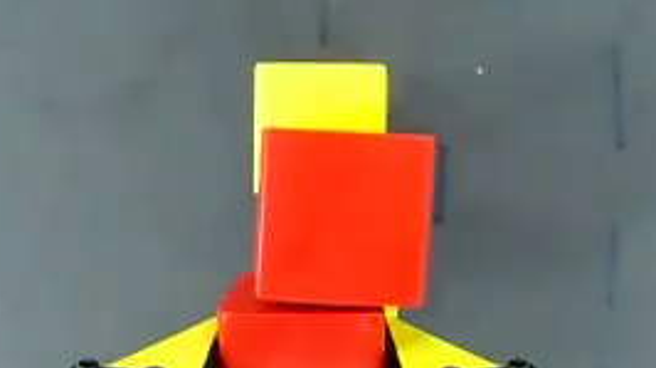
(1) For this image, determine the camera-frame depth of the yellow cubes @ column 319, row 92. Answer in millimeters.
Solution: The depth is 117 mm.
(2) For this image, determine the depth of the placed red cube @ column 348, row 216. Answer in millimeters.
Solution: The depth is 84 mm.
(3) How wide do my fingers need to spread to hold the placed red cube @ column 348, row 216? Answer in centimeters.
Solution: Around 2.8 cm across.
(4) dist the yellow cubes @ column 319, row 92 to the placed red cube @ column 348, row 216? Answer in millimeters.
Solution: The distance is about 40 mm.
